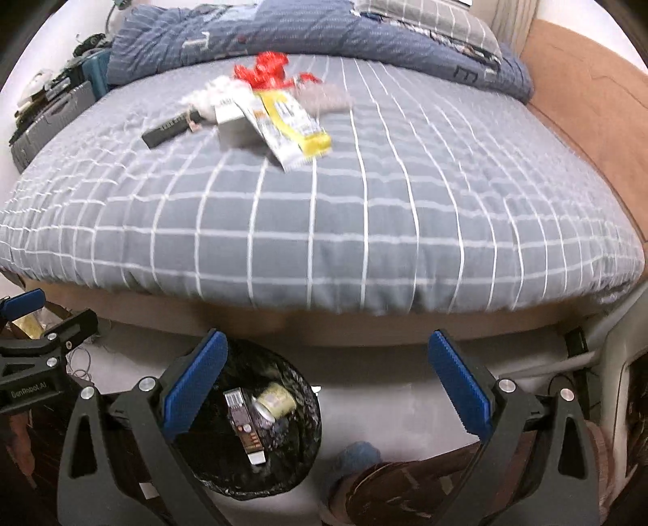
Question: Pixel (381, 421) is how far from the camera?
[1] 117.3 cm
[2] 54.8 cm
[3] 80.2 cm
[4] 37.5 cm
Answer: 2

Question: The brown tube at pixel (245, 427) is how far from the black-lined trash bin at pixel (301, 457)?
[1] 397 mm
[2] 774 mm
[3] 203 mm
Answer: 3

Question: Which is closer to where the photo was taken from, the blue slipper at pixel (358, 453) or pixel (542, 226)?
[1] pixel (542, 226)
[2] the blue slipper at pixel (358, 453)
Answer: 1

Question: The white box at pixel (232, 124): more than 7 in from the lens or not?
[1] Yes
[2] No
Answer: 1

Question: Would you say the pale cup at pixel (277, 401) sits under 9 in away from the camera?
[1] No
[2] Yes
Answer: 1

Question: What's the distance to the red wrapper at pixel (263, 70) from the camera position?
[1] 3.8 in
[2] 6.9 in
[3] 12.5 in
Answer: 3

